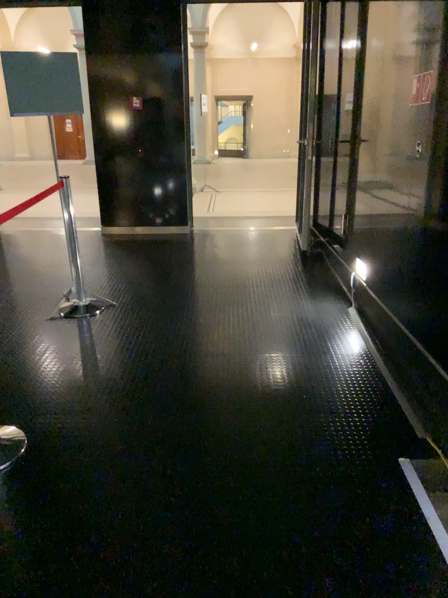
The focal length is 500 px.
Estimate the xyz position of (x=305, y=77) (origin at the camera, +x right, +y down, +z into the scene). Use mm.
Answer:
(757, -1971, 4555)

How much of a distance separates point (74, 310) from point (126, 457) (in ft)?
5.90

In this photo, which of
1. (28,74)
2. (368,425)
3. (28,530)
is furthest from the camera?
(28,74)

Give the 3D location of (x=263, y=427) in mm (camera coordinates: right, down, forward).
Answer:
(200, 665, 2449)

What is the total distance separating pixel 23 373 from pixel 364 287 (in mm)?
2330

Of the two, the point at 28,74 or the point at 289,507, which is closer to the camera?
the point at 289,507

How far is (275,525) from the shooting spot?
6.10 ft

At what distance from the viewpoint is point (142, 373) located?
2.94 m

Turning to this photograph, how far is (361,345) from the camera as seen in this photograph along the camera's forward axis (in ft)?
10.6

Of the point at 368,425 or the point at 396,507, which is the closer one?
the point at 396,507

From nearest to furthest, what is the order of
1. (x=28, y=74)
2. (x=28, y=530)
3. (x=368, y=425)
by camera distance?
(x=28, y=530) → (x=368, y=425) → (x=28, y=74)

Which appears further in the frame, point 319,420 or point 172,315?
point 172,315

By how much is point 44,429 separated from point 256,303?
6.57 ft

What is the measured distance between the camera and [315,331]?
11.2 feet

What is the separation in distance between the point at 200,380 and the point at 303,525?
3.67ft

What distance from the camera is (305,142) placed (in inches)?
185

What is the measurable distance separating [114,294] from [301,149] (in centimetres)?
223

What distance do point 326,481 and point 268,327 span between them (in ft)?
5.06

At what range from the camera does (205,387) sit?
9.09 ft

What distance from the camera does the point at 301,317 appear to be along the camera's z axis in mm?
3660

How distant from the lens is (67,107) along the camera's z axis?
343 centimetres

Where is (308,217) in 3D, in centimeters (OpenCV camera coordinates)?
(83, -73, 485)

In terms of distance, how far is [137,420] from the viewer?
2.51 m
